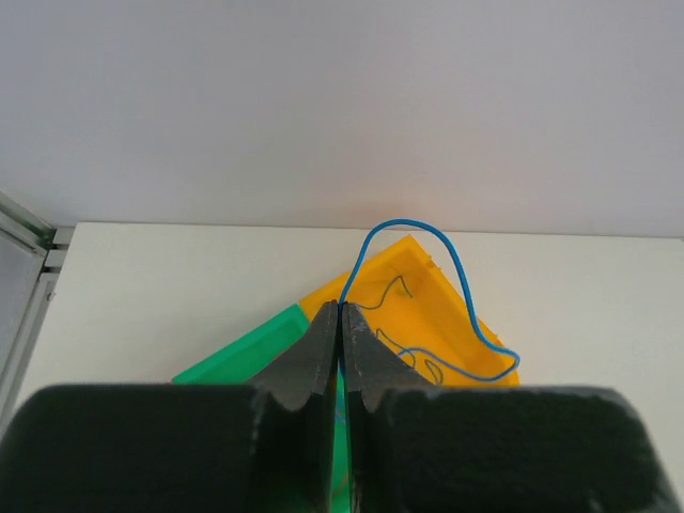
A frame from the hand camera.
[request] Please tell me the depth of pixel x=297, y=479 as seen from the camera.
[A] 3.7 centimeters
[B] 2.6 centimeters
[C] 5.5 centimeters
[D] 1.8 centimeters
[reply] C
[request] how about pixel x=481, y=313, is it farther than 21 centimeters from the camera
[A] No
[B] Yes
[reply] B
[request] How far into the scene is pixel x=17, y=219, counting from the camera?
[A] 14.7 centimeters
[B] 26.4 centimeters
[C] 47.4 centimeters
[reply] C
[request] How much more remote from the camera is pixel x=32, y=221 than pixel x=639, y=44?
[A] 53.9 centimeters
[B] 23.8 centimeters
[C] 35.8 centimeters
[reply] B
